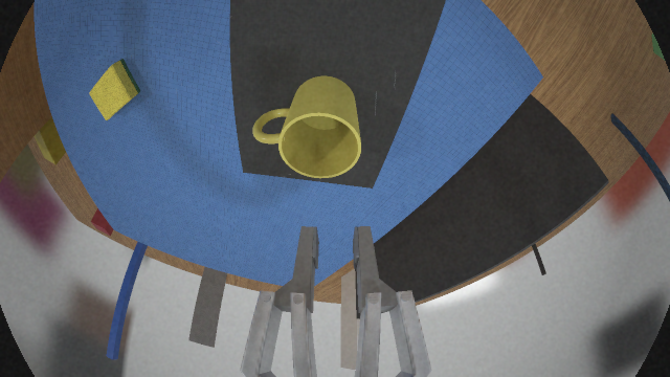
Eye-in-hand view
Prompt: Straight-line distance, pixel (125, 160) to the sponge located at (114, 89), in centimeters? A rough figure will do. Say it as you would aloud.
Response: twenty-one centimetres

Prompt: Say the depth of pixel (174, 84). In centimeters, please. A rough figure will do. Say it as you would aloud.
Response: twenty-two centimetres

Prompt: If you measured straight from pixel (512, 251) to the mug located at (317, 135) with a ruler, what would you get, in centimeters? A rough figure will do. Say it as you would aloud.
Response: forty-nine centimetres

Prompt: Judging by depth only, is pixel (497, 245) nearer to the viewer than the mug located at (317, 135)?
Response: no

Prompt: In this picture, how far from the camera is the sponge located at (114, 89), in centimeters? A rough figure will do. Say it as you would aloud.
Response: eighteen centimetres

